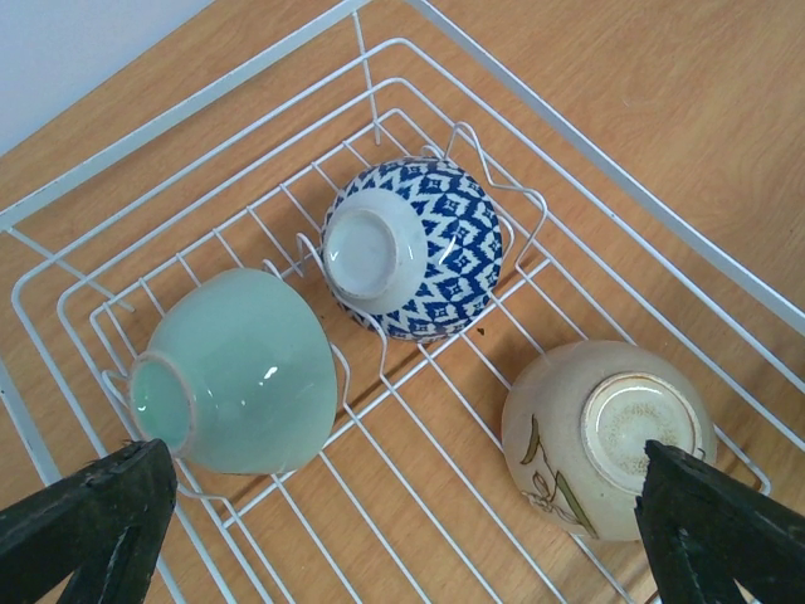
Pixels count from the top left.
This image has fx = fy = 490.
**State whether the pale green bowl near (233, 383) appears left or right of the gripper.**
Easy: left.

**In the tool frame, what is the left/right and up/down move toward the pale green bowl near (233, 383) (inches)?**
Go 3.2 inches left and 2.6 inches down.

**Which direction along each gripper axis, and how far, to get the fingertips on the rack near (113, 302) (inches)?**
Move the gripper 8.4 inches left, 3.4 inches down and 9.7 inches forward.

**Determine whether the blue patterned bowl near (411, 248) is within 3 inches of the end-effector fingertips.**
no

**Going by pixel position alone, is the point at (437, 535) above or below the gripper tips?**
In the camera image, the point at (437, 535) is below the gripper tips.

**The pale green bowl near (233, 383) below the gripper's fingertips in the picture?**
No.

